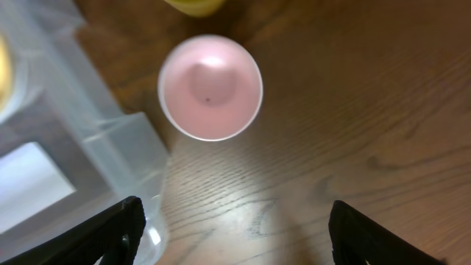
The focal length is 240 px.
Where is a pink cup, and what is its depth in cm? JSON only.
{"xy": [210, 77], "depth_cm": 25.4}
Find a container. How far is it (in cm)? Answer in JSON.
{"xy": [84, 155], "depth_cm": 26.6}
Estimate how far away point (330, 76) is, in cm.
26.2
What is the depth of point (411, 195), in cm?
30.7
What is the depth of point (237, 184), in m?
0.287
